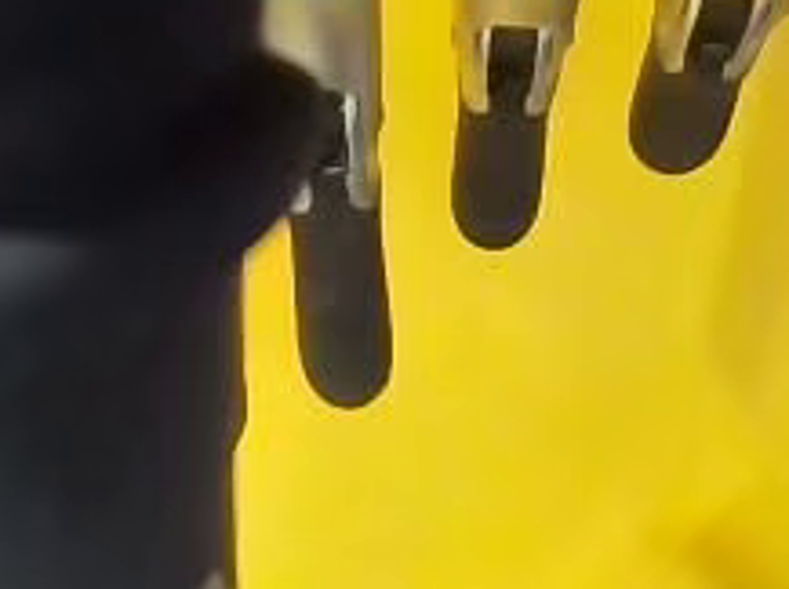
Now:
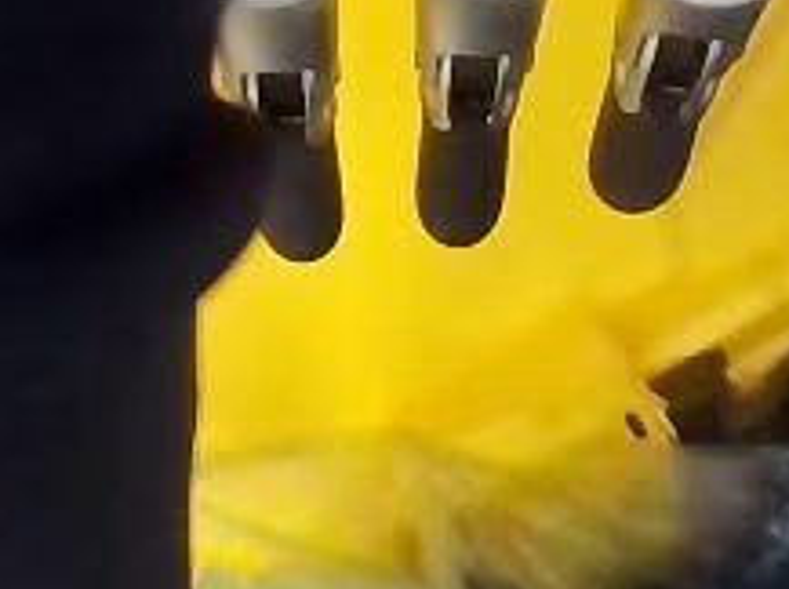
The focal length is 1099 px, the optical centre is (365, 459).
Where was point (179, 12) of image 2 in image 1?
on the gripper
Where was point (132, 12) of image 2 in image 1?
on the gripper
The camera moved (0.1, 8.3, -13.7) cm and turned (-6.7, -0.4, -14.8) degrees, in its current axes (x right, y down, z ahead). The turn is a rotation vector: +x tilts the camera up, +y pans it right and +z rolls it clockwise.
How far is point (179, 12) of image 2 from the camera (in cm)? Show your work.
In image 1: it moves with the camera, so can't triangulate
Estimated depth ≈ 6.3 cm
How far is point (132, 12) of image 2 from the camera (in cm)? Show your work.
In image 1: it moves with the camera, so can't triangulate
Estimated depth ≈ 6.1 cm
